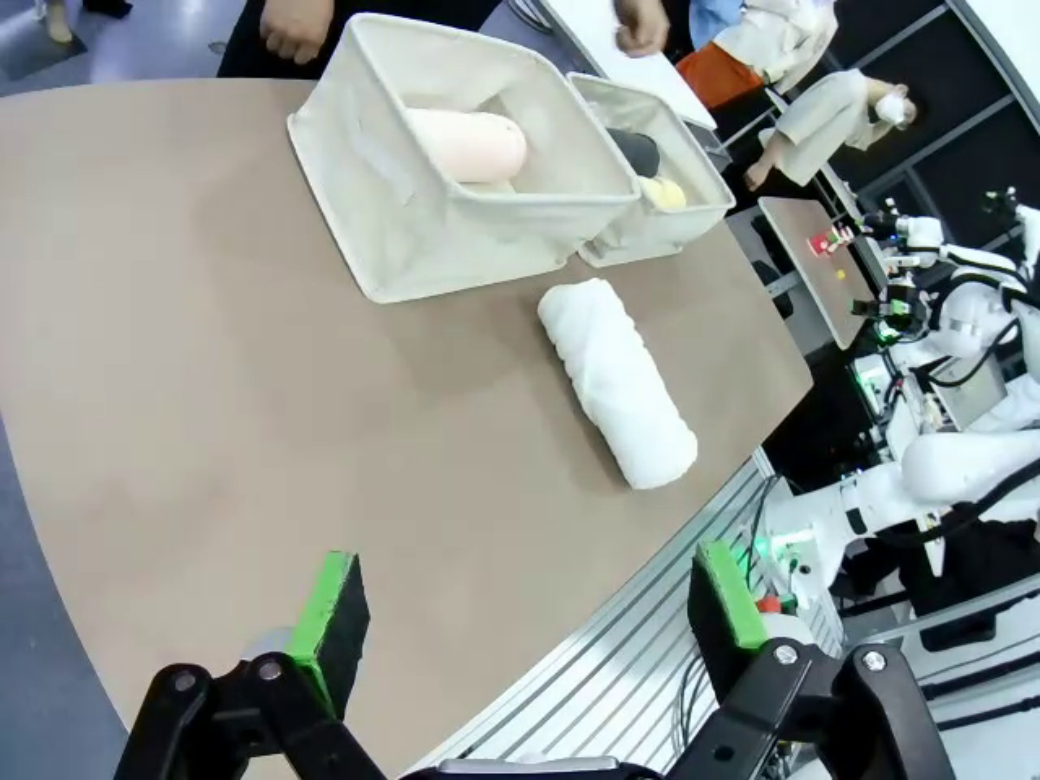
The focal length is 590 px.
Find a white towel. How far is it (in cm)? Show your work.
Location: (615, 377)
Edges: (564, 285), (670, 480)
Span in the image = √((670 − 564)² + (480 − 285)²) = 222 px
True span ≈ 20.8 cm
Depth = focal length × true span ÷ span in the image = 590 × 20.8 ÷ 222 = 55.3 cm
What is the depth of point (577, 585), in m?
0.482
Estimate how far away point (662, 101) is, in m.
0.822
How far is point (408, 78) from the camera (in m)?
0.508
